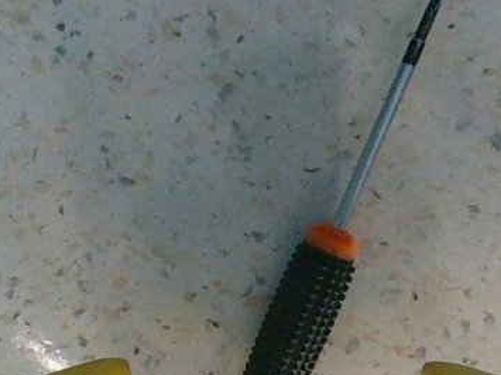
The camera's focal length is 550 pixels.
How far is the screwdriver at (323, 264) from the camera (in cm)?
10.8
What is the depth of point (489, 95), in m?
0.112
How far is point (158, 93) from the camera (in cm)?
11.4
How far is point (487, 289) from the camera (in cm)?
11.9
